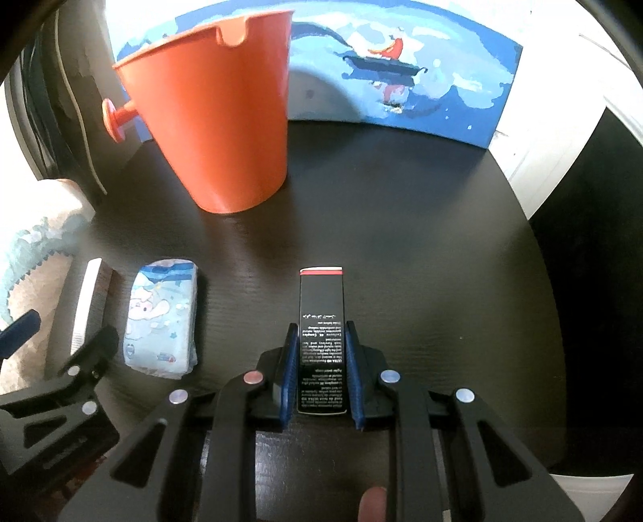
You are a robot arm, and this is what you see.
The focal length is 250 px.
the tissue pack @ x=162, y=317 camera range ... 138 millimeters.
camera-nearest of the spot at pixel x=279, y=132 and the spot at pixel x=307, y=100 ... The spot at pixel x=279, y=132.
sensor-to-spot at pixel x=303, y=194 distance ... 200 millimeters.
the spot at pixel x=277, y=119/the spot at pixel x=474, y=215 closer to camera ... The spot at pixel x=277, y=119.
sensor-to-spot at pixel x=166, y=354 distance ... 127 millimeters.
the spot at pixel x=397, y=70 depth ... 190 millimeters.
